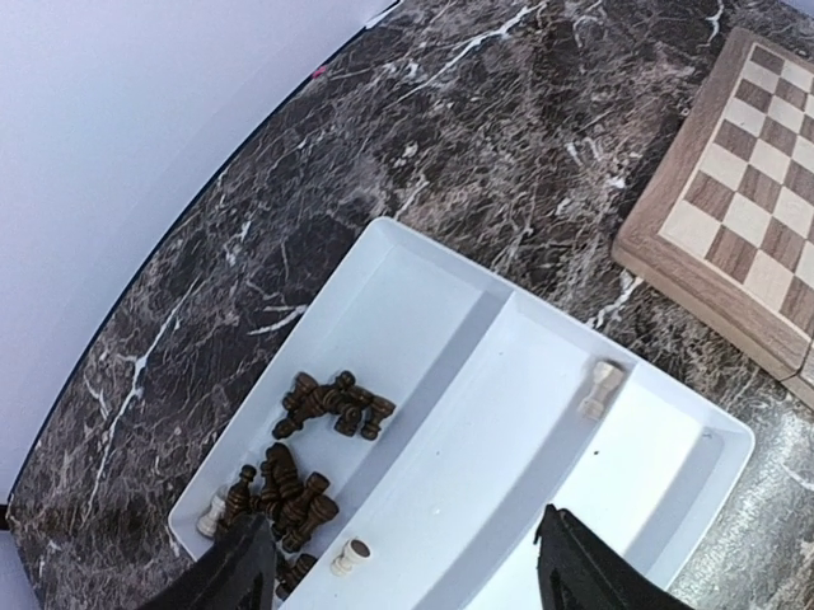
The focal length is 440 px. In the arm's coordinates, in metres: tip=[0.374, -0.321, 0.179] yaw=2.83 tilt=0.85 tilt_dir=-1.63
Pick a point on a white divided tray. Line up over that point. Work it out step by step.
White divided tray: at (485, 369)
Where the gripper would land: (484, 499)
Gap right in the picture ≈ 0.006 m
Gap up in the picture ≈ 0.079 m
Picture right, in the arm's axes = (cos(yaw), sin(yaw)) = (cos(2.83), sin(2.83)) = (-0.952, 0.307)
Picture up, in the arm's axes = (-sin(yaw), cos(yaw)) = (-0.307, -0.952)
Move = gap right · picture right + gap up · picture up = 0.006 · (-0.952, 0.307) + 0.079 · (-0.307, -0.952) = (-0.030, -0.073) m
New position = tip + move = (0.374, -0.321) + (-0.030, -0.073) = (0.344, -0.394) m
Distance to move = √((-0.030)² + (-0.073)²) = 0.079 m
Lined up to begin with (within 0.02 m)? 0.079 ≥ 0.02, so no
